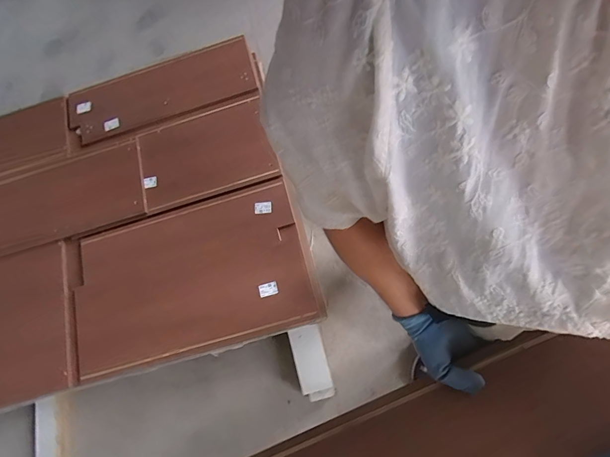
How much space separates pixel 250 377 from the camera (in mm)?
1314

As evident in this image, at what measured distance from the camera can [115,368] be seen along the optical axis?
123.3 centimetres

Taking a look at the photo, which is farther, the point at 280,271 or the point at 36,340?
the point at 36,340

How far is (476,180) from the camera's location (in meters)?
0.20

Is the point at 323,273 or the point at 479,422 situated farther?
the point at 323,273

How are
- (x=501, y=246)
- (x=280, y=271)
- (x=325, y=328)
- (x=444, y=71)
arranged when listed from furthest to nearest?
1. (x=325, y=328)
2. (x=280, y=271)
3. (x=501, y=246)
4. (x=444, y=71)

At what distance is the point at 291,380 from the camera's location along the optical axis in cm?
129.5

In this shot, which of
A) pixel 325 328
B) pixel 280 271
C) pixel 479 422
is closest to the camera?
pixel 479 422

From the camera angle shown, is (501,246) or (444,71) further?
(501,246)

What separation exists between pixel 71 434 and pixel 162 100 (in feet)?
4.47

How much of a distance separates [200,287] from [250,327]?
9.11 inches

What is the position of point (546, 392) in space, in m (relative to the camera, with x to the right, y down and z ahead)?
(0.280, 0.191, 0.407)

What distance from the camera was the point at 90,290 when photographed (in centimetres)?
133.6

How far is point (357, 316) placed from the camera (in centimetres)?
136.8

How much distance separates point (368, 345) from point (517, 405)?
93.9 cm

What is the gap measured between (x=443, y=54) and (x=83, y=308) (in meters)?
1.51

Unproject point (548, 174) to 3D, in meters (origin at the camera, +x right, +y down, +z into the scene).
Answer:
(0.135, -0.030, 0.194)

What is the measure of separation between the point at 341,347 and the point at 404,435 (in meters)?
0.90

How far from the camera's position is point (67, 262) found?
1.35 metres

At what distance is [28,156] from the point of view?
162.6 centimetres

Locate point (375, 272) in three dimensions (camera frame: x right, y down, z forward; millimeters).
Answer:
(88, 55, 439)

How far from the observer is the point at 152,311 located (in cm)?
127.5

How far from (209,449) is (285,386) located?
0.39 meters
